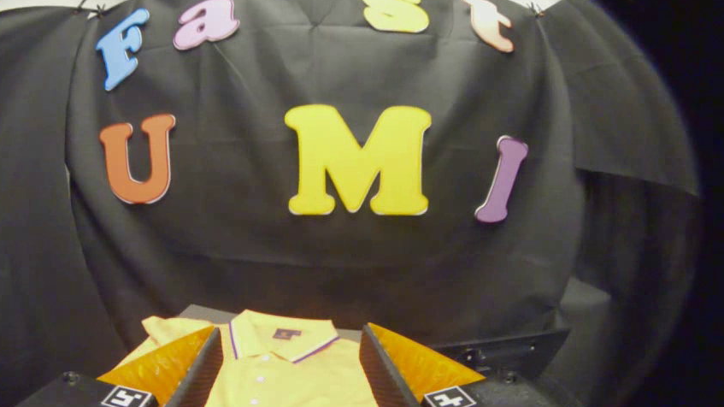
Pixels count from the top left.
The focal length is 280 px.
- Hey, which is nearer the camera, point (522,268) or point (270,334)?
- Point (270,334) is closer.
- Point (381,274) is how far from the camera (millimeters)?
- I'd estimate 741 millimetres.
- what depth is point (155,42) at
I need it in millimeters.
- 509 millimetres or so.
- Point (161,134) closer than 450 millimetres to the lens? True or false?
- False.
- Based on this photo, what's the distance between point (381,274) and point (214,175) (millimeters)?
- 546 millimetres or so.
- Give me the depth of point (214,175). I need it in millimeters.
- Roughly 634 millimetres from the viewpoint.
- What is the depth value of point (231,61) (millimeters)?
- Close to 566 millimetres.
